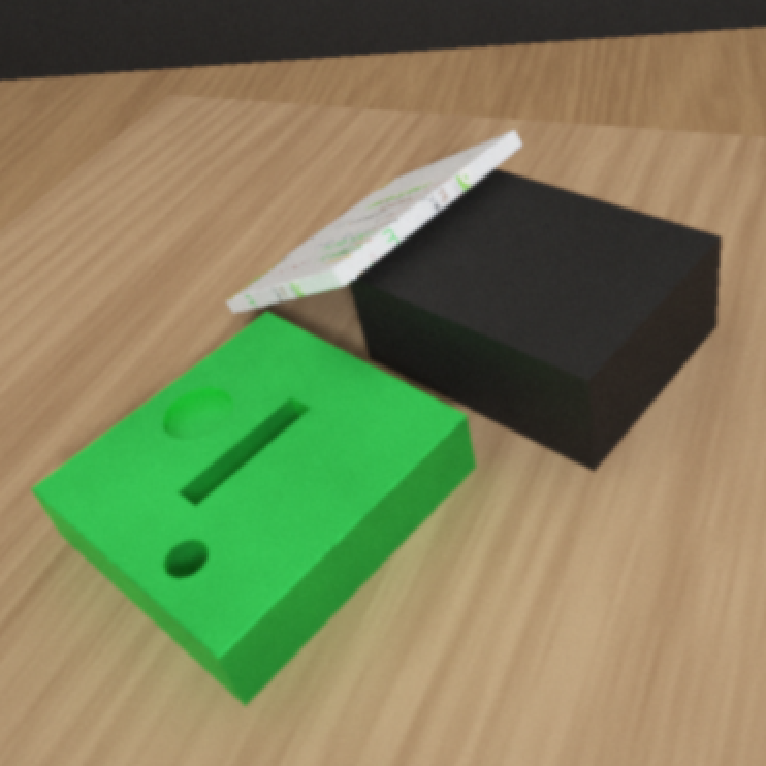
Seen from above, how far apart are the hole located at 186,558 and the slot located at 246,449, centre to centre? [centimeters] 3.9 centimeters
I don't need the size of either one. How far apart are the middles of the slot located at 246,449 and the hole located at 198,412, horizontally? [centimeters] 2.6 centimeters
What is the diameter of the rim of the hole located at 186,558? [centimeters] 1.3 centimeters
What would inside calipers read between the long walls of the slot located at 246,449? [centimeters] 0.9 centimeters
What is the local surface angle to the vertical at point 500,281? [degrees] 90°
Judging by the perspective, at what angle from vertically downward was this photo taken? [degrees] 47°
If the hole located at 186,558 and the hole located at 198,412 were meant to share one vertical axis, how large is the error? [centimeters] 5.7 centimeters
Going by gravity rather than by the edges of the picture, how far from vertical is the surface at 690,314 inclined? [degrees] 0°
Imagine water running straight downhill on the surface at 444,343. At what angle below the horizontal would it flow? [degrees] 90°
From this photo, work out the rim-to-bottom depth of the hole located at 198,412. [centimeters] 0.4 centimeters
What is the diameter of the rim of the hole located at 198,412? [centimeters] 2.3 centimeters
